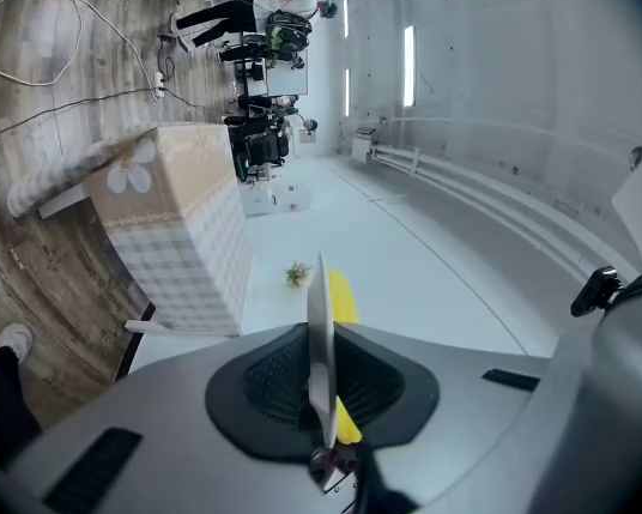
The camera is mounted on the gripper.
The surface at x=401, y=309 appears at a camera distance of 88 centimeters.
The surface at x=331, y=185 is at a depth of 212 centimeters.
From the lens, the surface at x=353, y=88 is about 224 centimeters away.
